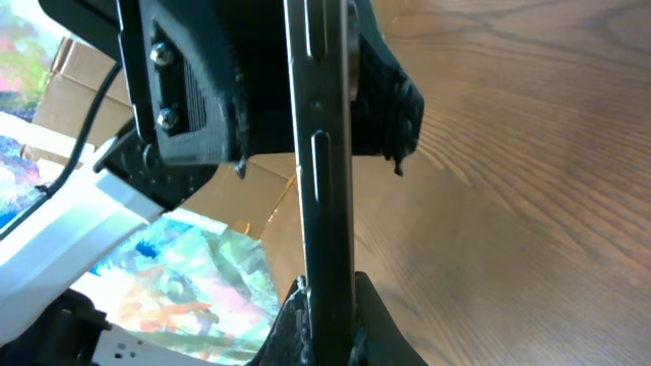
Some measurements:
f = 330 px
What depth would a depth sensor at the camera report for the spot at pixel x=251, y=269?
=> 1.056 m.
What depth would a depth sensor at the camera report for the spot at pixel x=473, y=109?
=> 0.508 m.
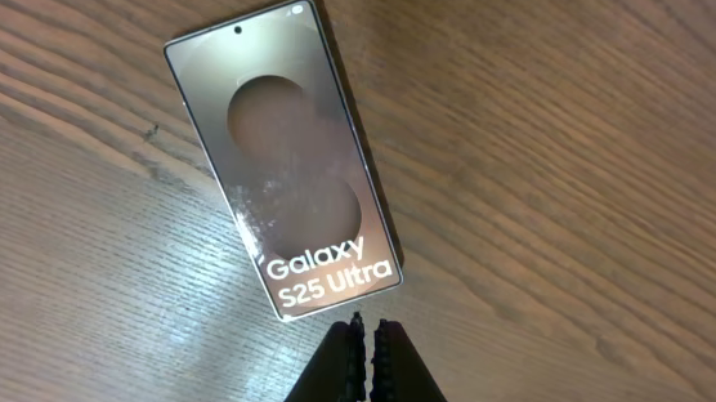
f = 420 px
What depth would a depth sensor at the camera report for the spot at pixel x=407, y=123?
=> 0.230 m.
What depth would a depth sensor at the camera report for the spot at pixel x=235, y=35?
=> 0.207 m.
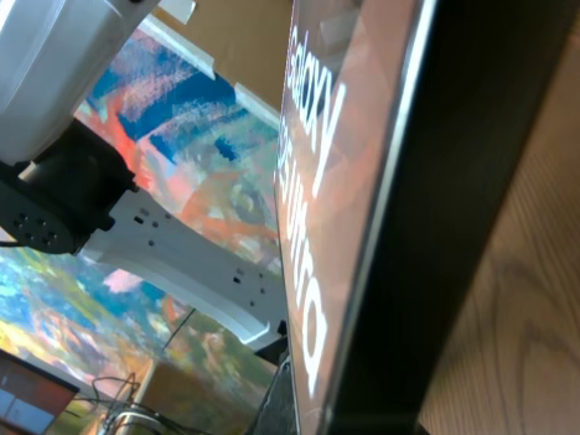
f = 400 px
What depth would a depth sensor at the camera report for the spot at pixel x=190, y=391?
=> 1.630 m.
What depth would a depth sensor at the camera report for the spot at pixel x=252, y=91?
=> 0.871 m.
